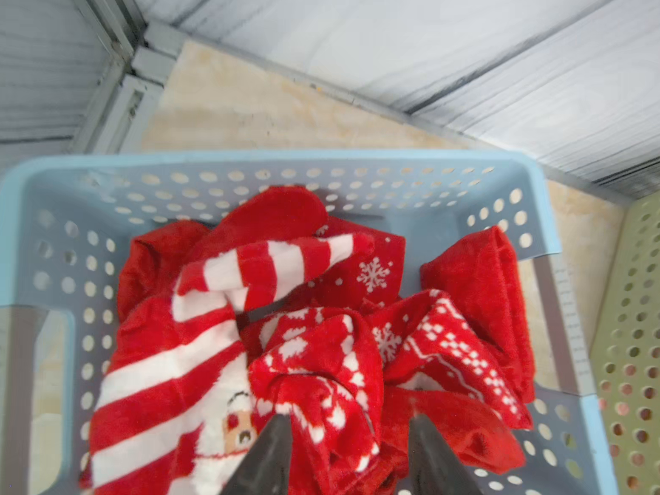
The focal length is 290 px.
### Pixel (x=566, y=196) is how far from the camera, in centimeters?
28.4 centimeters

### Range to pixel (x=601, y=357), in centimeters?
23.7 centimeters

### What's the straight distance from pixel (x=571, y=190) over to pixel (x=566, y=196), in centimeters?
1.1 centimeters

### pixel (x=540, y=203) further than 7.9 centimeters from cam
yes

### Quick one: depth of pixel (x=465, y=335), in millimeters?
142 millimeters

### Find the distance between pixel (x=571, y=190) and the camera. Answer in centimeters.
28.8 centimeters

